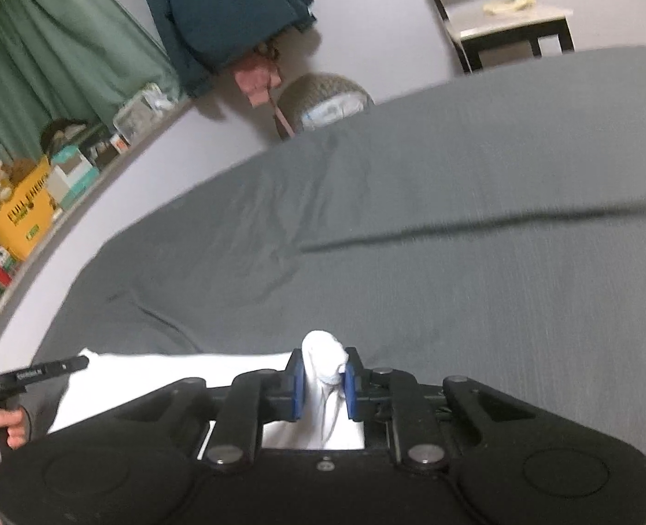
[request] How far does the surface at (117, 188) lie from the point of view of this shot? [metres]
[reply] 0.891 metres
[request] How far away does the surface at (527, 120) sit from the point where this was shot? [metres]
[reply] 0.229 metres
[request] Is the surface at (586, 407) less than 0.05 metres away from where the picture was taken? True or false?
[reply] false
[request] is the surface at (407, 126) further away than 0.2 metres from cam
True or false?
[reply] true
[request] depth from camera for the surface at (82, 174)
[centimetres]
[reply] 99.0 centimetres
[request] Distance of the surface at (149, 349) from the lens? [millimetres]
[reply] 282 millimetres
